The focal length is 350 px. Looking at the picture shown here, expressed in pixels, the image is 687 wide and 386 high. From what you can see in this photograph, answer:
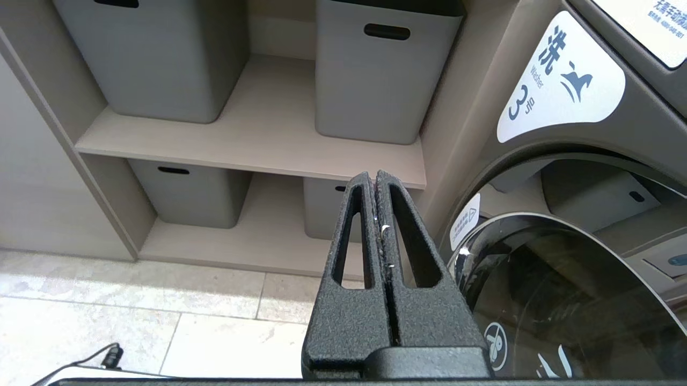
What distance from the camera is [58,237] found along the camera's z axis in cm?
89.6

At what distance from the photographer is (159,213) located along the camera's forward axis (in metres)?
1.002

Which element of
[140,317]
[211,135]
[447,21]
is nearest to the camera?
[447,21]

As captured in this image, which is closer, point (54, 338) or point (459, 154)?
point (459, 154)

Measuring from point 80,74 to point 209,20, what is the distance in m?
0.281

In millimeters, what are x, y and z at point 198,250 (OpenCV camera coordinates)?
(-428, 167, 1009)

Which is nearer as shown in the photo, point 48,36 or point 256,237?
point 48,36

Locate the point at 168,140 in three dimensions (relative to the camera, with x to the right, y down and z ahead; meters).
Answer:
(-0.370, -0.110, 0.723)

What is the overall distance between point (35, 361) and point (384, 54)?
3.421 ft

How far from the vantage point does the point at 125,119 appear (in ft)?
2.440

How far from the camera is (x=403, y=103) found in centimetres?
70.1

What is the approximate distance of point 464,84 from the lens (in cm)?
56.2

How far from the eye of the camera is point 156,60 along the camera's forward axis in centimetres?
64.0

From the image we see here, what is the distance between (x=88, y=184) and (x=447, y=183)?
748mm

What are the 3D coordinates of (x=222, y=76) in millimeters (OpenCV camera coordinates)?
(-270, -256, 758)

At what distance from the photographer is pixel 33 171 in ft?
2.342

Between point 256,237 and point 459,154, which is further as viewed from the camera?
point 256,237

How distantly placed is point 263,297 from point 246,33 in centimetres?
71.4

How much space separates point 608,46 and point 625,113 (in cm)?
6.1

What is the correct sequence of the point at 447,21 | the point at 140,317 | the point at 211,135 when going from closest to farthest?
the point at 447,21
the point at 211,135
the point at 140,317

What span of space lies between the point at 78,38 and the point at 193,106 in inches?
8.50

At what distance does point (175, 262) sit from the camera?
3.319ft

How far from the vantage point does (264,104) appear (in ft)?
2.745
